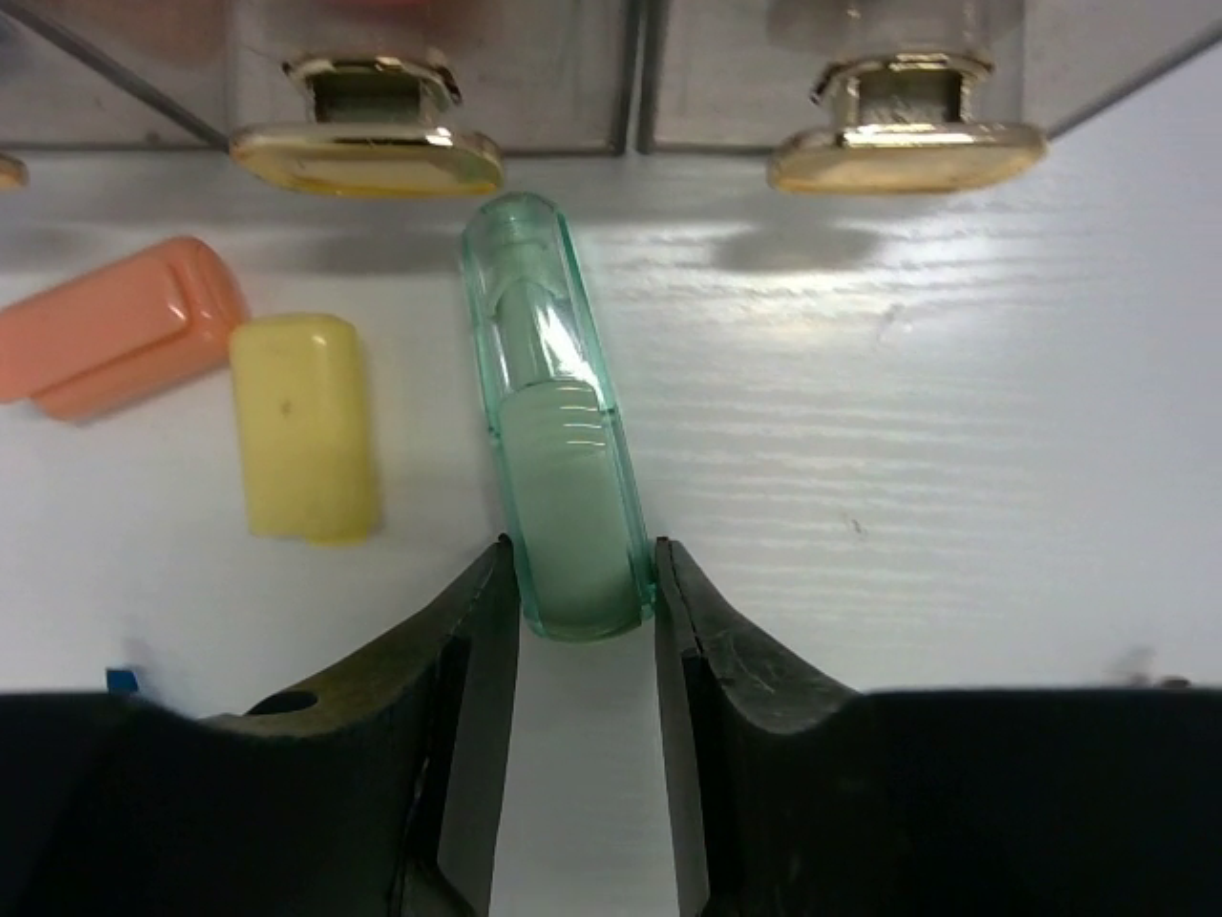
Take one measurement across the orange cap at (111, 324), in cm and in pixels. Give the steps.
True size ≈ 2.5 cm
Opposite edges: (90, 271), (142, 398)
Apparent size = √((142 - 90)² + (398 - 271)²) = 137 px
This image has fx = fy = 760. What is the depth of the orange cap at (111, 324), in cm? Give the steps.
Distance from the camera = focal length · true size / apparent size = 760 · 2.5 / 137 = 13.9 cm
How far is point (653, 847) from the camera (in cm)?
16.0
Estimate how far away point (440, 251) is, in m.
0.152
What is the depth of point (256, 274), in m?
0.152
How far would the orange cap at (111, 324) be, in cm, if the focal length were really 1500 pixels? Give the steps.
Distance from the camera = focal length · true size / apparent size = 1500 · 2.5 / 137 = 27.4 cm
